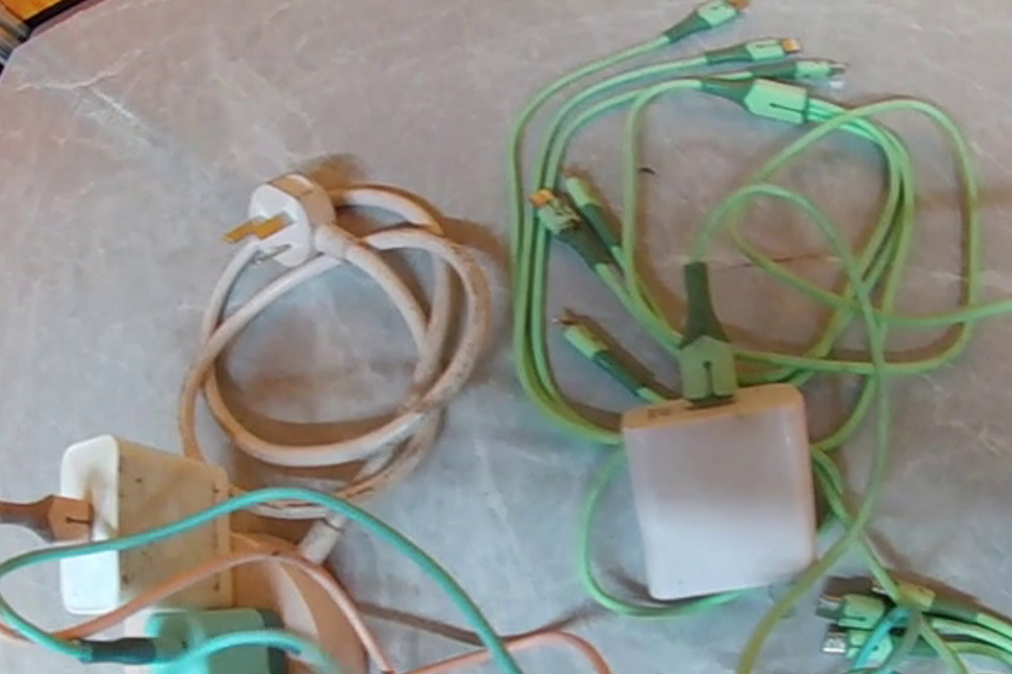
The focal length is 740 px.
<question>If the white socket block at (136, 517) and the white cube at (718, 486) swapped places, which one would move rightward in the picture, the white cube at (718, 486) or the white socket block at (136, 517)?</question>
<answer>The white socket block.</answer>
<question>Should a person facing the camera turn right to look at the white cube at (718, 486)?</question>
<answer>No.</answer>
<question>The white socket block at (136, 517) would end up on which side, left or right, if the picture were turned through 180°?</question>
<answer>Right.</answer>
